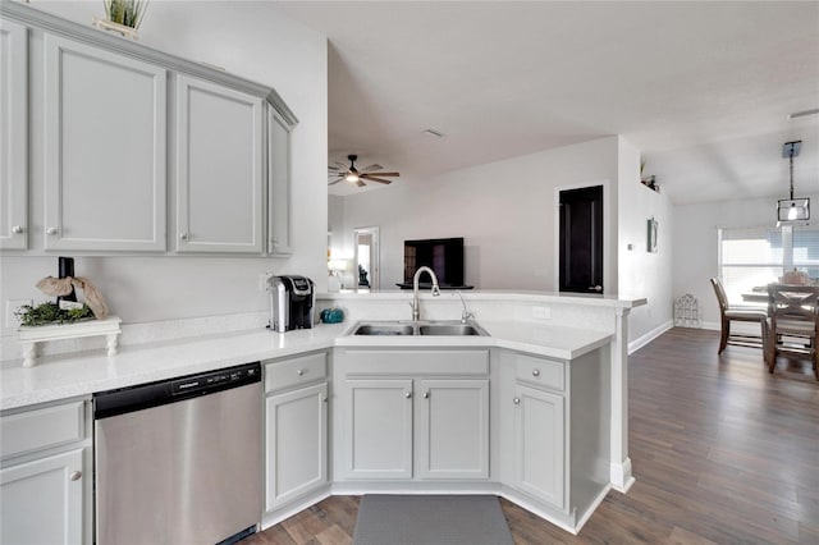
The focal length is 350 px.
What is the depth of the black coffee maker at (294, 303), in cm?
212.9
